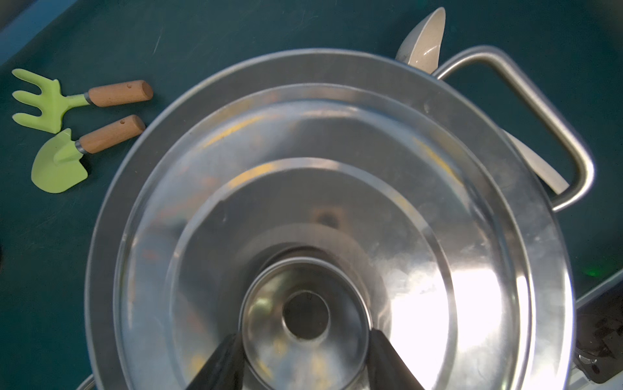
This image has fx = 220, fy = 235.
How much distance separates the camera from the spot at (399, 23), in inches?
Roughly 11.4 inches

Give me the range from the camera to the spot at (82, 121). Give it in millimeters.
Roughly 318 millimeters

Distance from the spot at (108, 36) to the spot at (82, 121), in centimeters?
Roughly 12.3 centimeters

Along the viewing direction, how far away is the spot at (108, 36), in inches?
Roughly 12.5 inches

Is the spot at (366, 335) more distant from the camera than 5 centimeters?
Yes

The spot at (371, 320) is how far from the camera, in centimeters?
Roughly 10.9 centimeters

